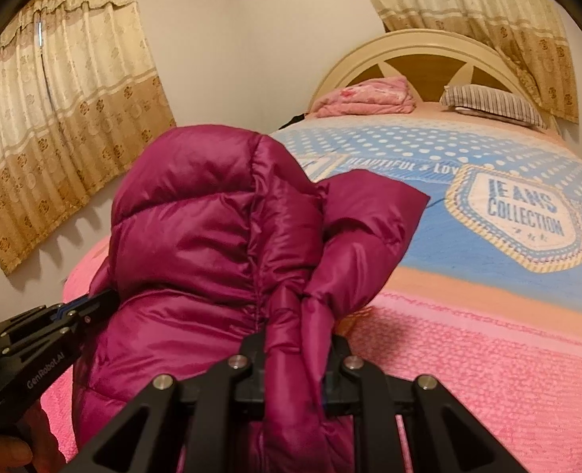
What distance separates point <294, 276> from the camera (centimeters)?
Roughly 10.5 centimeters.

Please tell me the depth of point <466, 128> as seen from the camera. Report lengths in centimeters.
67.5 centimeters.

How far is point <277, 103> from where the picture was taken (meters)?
Roughly 2.011 meters from the viewpoint.

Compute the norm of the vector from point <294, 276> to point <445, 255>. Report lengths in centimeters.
My estimate is 22.3 centimeters.

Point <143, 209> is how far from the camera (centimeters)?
12.6 centimeters or so.

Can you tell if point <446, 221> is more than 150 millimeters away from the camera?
yep

